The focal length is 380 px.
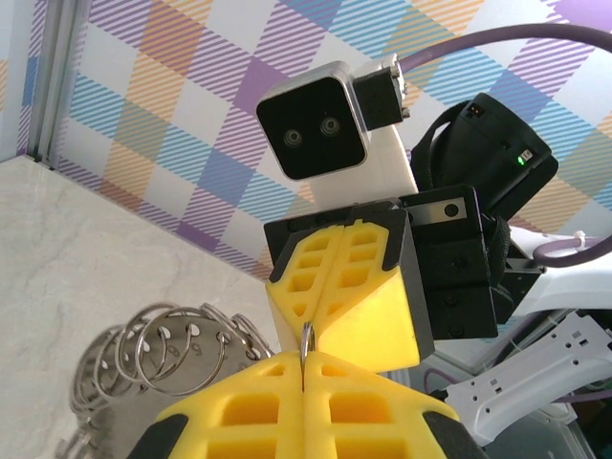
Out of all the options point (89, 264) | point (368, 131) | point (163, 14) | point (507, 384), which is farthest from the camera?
point (163, 14)

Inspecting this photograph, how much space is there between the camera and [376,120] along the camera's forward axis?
0.16 metres

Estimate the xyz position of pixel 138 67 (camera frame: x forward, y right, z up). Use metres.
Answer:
(0.638, -0.278, 0.280)

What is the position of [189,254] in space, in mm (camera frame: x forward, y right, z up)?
(681, -201, -44)

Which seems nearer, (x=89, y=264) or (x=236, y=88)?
(x=89, y=264)

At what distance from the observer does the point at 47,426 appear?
1.240 ft

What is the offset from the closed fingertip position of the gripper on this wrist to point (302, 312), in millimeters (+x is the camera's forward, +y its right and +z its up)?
(29, 0, 9)

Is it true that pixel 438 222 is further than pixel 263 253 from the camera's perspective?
No

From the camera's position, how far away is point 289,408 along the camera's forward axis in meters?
0.07

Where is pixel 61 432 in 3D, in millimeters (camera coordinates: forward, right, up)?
(380, -245, -207)

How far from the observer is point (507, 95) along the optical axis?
58.6 centimetres

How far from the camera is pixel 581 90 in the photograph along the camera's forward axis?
56.9 centimetres

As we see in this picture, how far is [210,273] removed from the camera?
0.67m

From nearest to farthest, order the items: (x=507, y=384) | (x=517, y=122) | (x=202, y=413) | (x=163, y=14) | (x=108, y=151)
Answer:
1. (x=202, y=413)
2. (x=517, y=122)
3. (x=507, y=384)
4. (x=163, y=14)
5. (x=108, y=151)

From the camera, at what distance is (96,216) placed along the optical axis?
63.7 cm

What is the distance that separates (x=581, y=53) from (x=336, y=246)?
0.63 m

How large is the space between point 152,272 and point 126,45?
38.1 cm

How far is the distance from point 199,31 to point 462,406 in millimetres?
666

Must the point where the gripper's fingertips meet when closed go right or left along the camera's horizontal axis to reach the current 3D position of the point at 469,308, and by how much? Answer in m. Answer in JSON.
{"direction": "right", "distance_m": 0.073}

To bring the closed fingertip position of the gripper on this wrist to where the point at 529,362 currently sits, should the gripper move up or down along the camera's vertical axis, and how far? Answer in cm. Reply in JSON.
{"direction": "down", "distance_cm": 12.2}

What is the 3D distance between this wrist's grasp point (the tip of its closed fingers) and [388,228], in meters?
0.07

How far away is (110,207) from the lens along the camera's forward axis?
67.4cm

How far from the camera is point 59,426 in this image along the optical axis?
15.08 inches

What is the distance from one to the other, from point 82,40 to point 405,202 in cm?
68.3

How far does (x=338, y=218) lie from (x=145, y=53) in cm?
60.4
